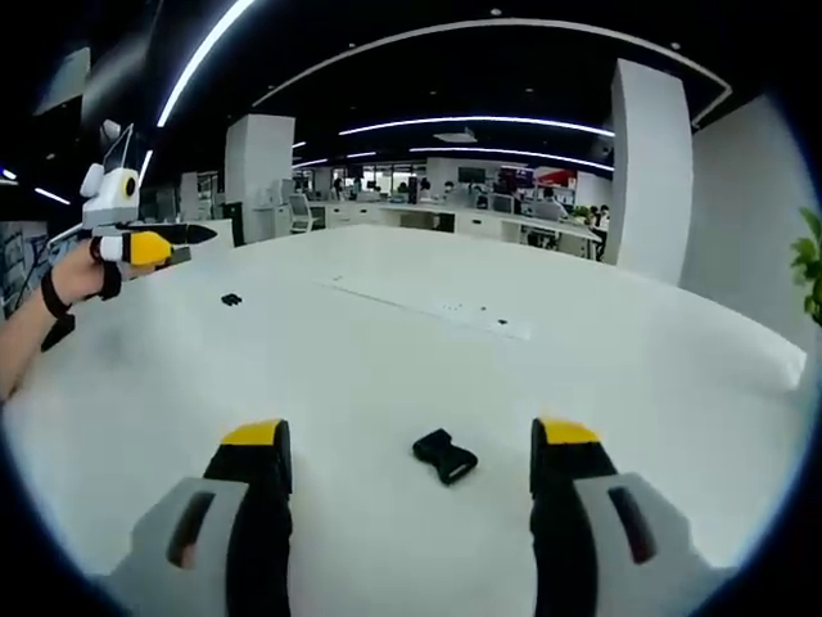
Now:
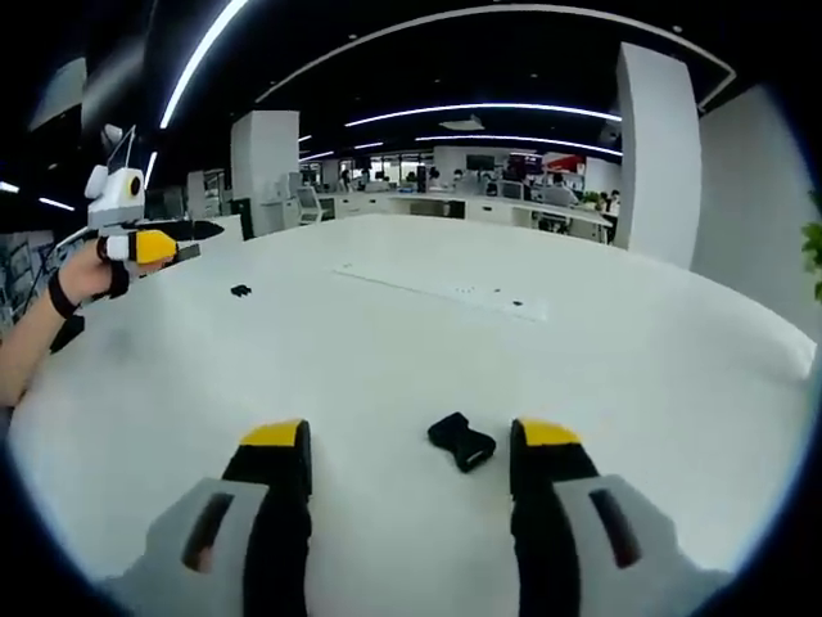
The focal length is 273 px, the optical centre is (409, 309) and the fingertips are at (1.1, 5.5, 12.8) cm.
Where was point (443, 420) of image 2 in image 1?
[428, 436]
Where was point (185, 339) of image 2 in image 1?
[176, 346]
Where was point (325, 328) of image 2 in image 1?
[313, 340]
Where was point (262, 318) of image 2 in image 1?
[251, 327]
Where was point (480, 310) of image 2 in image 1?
[466, 327]
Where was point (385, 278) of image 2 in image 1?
[373, 292]
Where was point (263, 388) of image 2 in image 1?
[251, 395]
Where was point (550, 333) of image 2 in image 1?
[534, 352]
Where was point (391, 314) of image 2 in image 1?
[377, 329]
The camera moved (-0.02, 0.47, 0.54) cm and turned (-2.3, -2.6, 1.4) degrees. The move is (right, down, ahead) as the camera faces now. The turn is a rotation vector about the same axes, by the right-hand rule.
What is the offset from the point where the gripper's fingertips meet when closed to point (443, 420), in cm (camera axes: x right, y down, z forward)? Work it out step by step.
Same point in image 1: (428, 436)
Lens distortion: small
With the camera's turn undone = (428, 436) rotated by (2.3, 2.6, -1.4) degrees = (443, 423)
Shift in y = 423 - 420 = 3 px, too small to triangulate
Depth ≈ 12.6 cm
Right of the camera ≈ 1.7 cm
Down from the camera ≈ 5.5 cm
Offset = (right, down, depth) - fingertips = (1.7, 5.5, 12.6) - (1.1, 5.5, 12.8) = (0.6, 0.0, -0.2) cm
Would closing now pinch that exact spot? yes
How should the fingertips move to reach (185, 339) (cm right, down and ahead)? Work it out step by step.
Same point in image 1: (176, 346)
Lens distortion: too large to triangulate
Depth ≈ 19.8 cm
Right of the camera ≈ -21.9 cm
Down from the camera ≈ 3.0 cm
Offset = (right, down, depth) - fingertips = (-21.9, 3.0, 19.8) - (1.1, 5.5, 12.8) = (-23.0, -2.5, 7.0) cm
Would closing now pinch that exact spot? no
